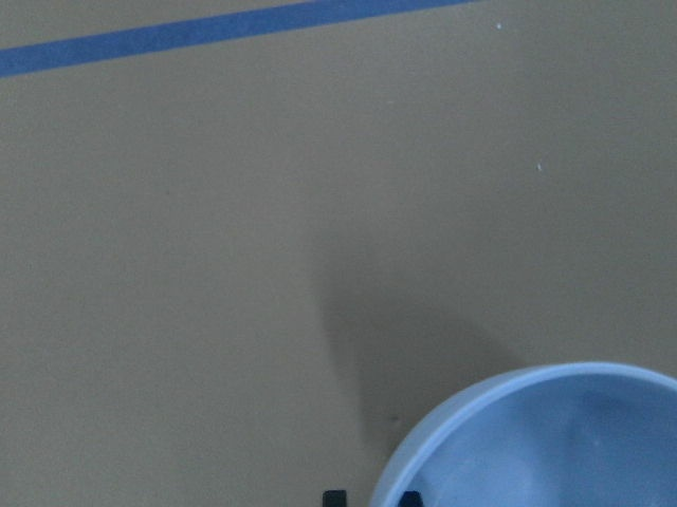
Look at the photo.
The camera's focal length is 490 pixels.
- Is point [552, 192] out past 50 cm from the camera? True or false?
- False
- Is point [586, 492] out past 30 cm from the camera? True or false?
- False
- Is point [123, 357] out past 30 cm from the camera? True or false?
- False
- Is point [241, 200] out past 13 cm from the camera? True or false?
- True
